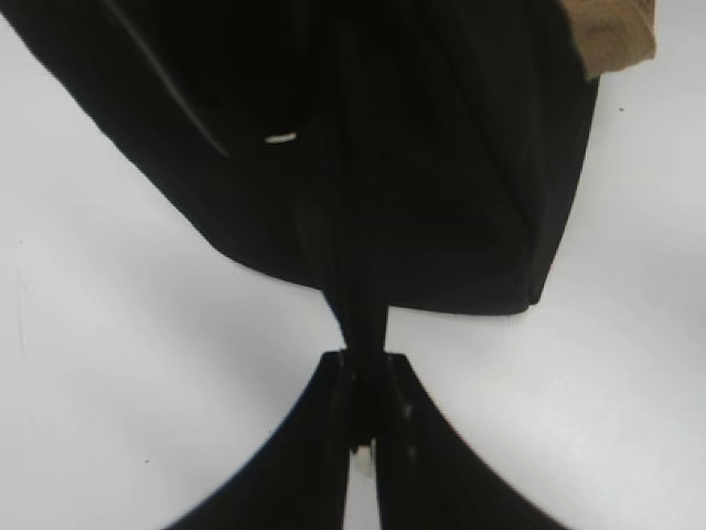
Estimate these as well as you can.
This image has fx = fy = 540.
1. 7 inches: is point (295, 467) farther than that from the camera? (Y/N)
N
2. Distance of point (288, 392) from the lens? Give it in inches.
8.9 inches
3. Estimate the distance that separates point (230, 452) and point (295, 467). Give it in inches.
6.5 inches
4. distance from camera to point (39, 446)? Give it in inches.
9.7 inches
